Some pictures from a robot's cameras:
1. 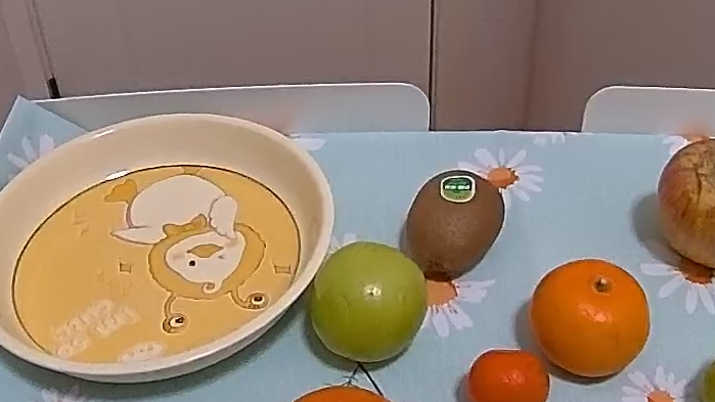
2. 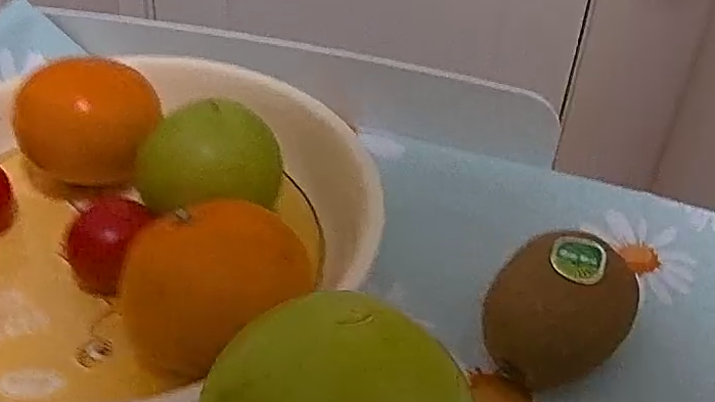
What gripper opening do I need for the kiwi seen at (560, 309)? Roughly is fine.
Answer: 0.05 metres, roughly.
